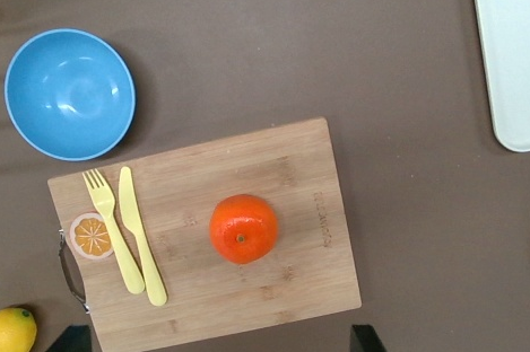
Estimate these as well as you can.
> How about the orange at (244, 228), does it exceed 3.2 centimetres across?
yes
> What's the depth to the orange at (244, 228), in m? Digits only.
0.456
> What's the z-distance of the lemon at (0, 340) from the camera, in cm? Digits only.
50.6
